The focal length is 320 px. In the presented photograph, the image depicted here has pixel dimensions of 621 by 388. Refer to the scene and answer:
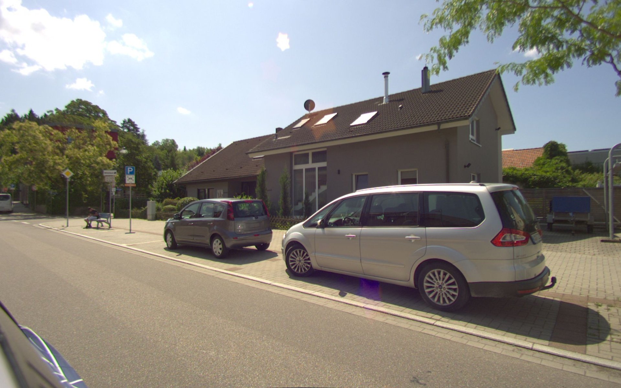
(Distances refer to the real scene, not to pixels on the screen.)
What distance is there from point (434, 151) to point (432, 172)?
0.94 metres

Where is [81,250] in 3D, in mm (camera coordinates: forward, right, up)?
(10426, -7224, -1794)

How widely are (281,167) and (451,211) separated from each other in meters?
16.7

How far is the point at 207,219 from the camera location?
934 centimetres

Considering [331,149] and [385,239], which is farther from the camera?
[331,149]

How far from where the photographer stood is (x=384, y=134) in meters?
15.0

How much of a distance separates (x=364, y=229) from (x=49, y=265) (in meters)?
7.58

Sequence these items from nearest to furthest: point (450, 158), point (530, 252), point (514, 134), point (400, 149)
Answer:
point (530, 252), point (450, 158), point (400, 149), point (514, 134)

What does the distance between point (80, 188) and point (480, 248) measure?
41454 millimetres

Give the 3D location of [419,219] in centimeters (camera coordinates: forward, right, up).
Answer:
(459, 161, -36)

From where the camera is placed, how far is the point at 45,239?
13824mm

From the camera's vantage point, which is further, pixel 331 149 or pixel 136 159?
pixel 136 159

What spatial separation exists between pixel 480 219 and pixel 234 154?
28039 mm

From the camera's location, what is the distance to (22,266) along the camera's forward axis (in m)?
7.54

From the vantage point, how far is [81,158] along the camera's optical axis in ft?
109

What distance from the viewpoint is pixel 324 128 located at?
1997 cm

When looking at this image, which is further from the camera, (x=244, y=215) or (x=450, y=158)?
(x=450, y=158)

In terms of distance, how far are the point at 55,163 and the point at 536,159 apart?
50.1 metres

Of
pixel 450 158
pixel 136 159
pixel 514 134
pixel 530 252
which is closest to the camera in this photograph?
pixel 530 252

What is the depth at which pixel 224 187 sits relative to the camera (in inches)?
1010

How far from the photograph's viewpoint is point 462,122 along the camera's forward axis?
12967 mm

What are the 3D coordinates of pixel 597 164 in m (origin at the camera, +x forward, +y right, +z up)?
(36.30, 32.85, 3.08)

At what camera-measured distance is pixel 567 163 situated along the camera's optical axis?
3330 centimetres
